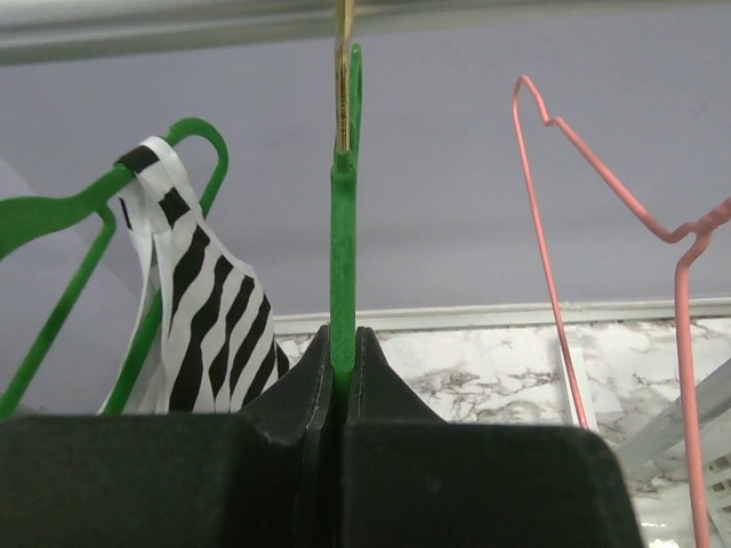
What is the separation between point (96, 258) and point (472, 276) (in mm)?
472

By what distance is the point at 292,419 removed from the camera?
0.241ft

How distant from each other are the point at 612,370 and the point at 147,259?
1.901 ft

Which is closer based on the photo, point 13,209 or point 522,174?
point 13,209

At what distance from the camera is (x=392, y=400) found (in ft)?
0.277

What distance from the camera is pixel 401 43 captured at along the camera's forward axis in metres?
0.351

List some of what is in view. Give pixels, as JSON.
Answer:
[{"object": "thin pink wire hanger", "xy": [545, 257]}, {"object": "grey metal rail", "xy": [171, 29]}]

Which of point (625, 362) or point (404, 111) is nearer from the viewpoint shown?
point (404, 111)

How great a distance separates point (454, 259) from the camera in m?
0.582

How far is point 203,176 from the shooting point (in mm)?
461

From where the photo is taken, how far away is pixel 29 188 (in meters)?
0.457

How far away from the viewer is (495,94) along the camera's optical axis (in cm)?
38.8

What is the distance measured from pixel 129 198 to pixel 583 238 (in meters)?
0.494

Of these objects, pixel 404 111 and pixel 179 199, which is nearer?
pixel 179 199

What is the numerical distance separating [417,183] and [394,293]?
0.691ft

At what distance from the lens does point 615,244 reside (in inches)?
21.91

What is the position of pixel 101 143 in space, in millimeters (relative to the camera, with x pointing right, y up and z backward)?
(-255, 130, -422)

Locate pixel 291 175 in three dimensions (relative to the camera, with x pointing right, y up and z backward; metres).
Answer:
(-0.079, 0.108, -0.463)
